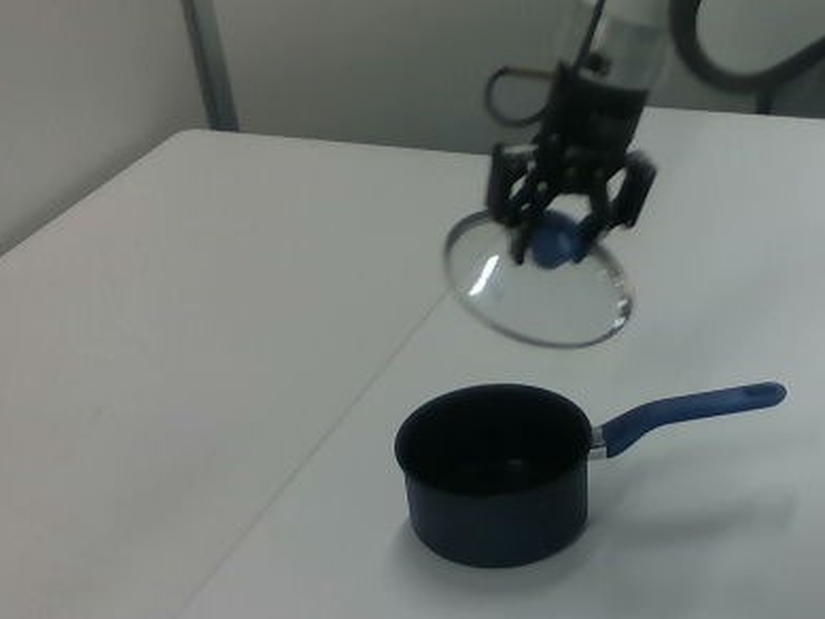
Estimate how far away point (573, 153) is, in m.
1.01
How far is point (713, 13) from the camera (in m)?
0.81
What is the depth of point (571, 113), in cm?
97.1
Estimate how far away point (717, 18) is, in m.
0.81
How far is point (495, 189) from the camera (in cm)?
103.1
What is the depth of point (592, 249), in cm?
109.1
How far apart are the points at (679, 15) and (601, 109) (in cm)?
14.0
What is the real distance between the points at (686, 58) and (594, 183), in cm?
18.8
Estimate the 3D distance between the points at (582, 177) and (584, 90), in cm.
8.7
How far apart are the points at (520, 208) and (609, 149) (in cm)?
9.3
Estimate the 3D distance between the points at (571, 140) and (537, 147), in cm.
3.5
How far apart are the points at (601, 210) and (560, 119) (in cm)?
10.2
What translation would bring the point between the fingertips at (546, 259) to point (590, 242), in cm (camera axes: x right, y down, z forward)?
3.7, -1.3, -1.0
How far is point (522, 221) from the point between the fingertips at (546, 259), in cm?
6.0
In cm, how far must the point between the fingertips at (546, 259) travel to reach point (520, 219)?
6.1
